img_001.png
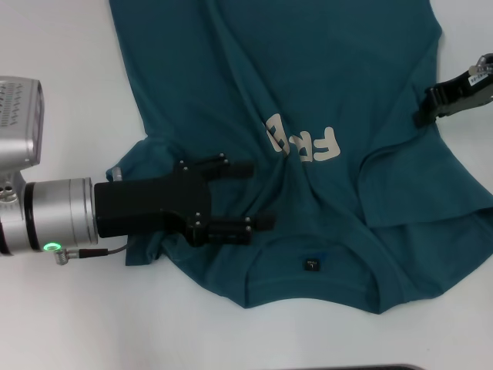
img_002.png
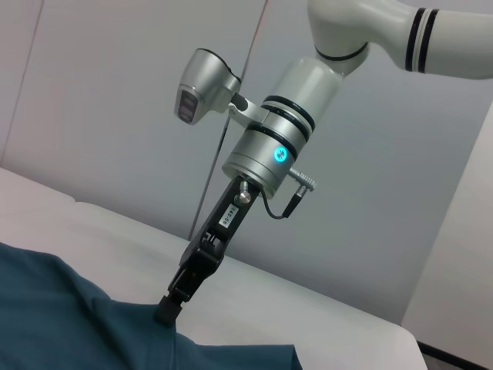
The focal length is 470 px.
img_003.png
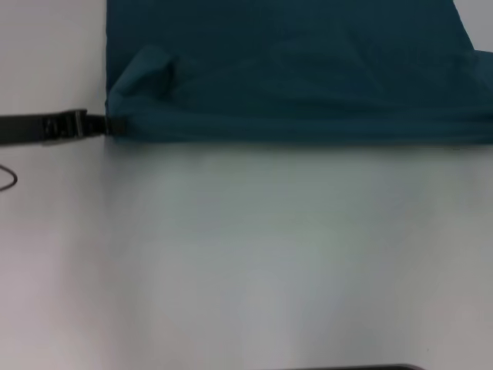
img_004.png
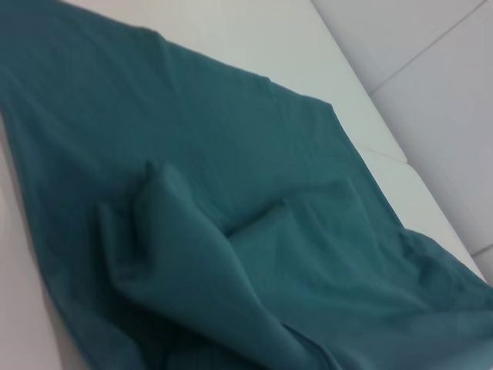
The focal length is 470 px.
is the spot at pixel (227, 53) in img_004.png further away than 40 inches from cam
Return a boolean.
False
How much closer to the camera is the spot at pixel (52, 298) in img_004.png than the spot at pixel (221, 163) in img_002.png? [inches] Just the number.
23.1
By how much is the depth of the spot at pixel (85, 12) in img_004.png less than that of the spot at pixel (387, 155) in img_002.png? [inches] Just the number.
14.0
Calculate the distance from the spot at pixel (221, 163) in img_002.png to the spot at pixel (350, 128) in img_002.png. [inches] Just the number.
8.9
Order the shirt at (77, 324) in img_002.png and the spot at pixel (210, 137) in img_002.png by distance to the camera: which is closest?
shirt at (77, 324) in img_002.png
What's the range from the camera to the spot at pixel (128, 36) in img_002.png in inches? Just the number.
32.7
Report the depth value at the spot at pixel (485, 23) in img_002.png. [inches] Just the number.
15.9
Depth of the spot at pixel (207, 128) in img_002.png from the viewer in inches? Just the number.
32.3
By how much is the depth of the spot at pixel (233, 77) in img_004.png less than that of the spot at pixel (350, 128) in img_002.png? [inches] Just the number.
8.9
